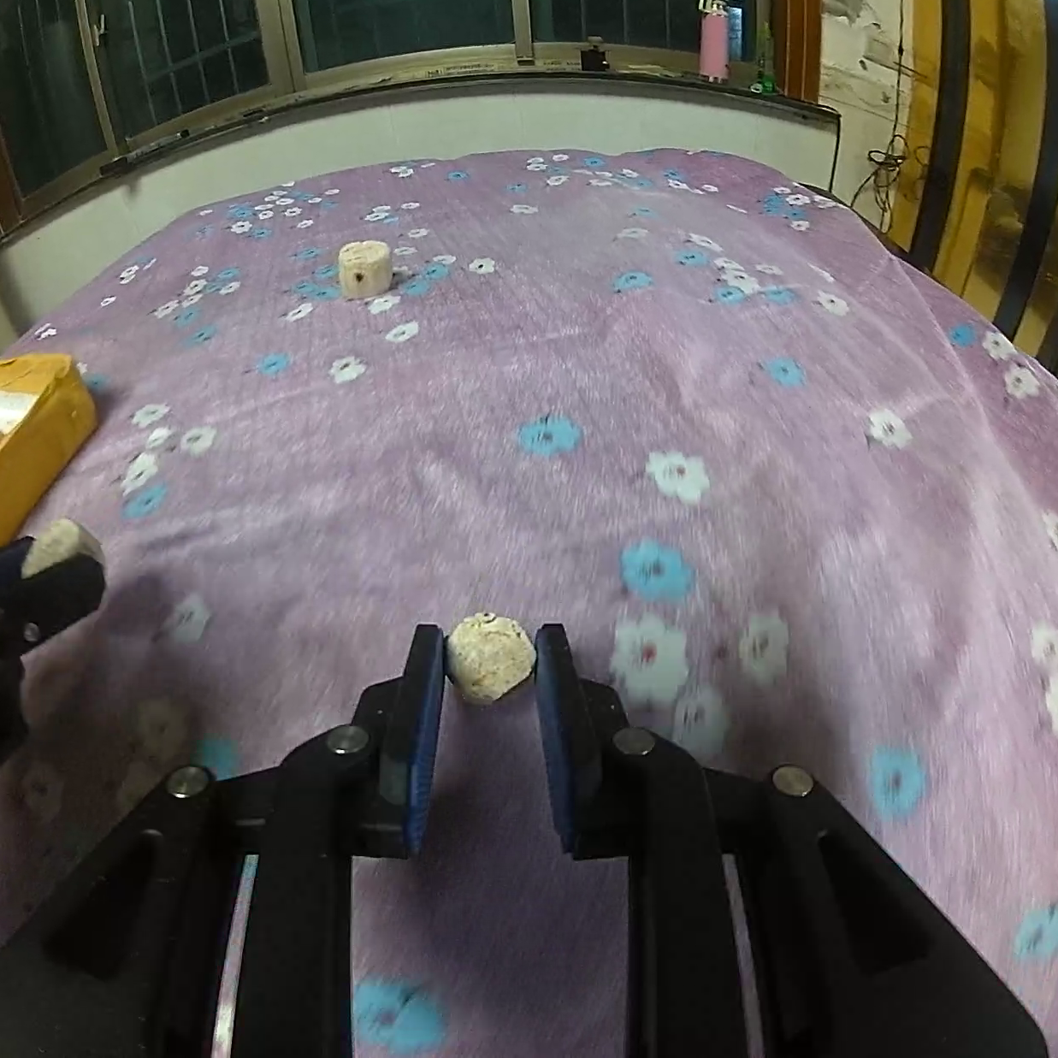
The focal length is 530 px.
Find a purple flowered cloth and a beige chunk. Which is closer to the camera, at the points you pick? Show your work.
Purple flowered cloth: at (650, 403), depth ≈ 20.1 cm
Beige chunk: at (488, 647), depth ≈ 11.5 cm
Compare the depths: 11.5 < 20.1
Answer: beige chunk
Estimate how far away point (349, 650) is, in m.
0.141
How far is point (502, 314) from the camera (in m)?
0.257
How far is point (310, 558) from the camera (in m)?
0.165
